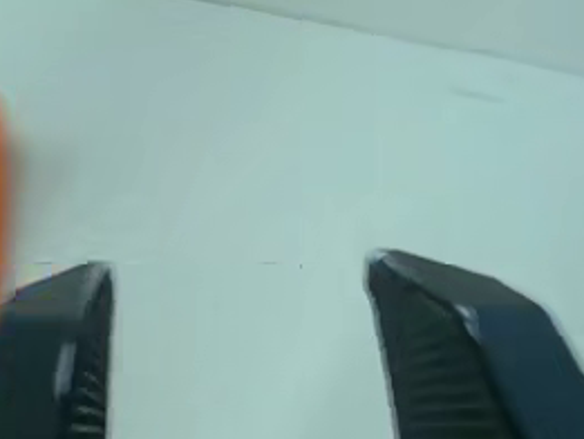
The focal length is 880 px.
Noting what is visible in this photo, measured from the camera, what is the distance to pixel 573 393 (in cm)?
6.9

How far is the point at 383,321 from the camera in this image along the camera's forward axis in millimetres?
101

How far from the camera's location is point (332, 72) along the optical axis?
259 mm

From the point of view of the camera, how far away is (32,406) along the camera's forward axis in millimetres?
64

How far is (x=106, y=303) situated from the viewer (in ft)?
0.302

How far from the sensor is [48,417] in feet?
0.208

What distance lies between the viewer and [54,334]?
7.1 centimetres

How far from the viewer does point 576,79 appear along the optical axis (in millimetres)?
251
